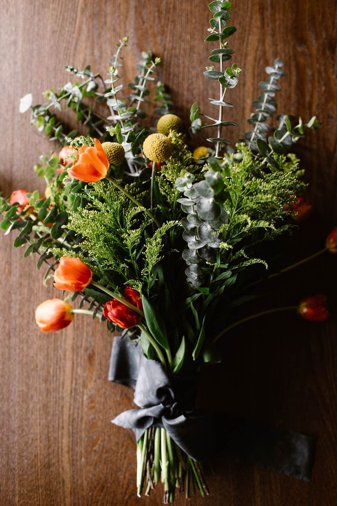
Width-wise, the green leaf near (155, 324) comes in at 0.024 m.
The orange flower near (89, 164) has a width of 0.050 m.
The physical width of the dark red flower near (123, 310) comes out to 0.050 m.
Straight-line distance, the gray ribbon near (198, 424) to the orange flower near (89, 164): 0.450 m.
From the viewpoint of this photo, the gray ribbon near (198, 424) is 0.996 m away.
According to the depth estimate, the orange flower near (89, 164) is 0.801 m from the camera.
